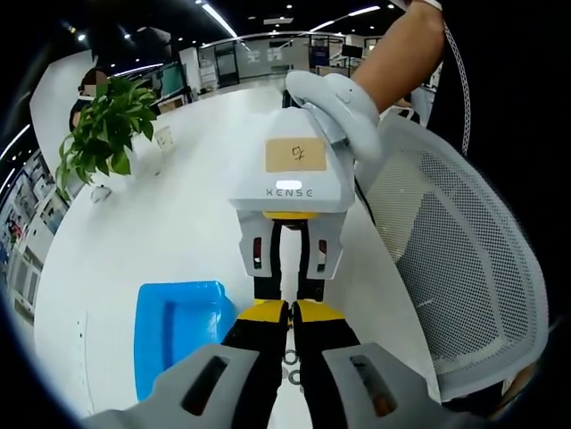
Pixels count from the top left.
Check the length of the tan label.
2.6 centimeters
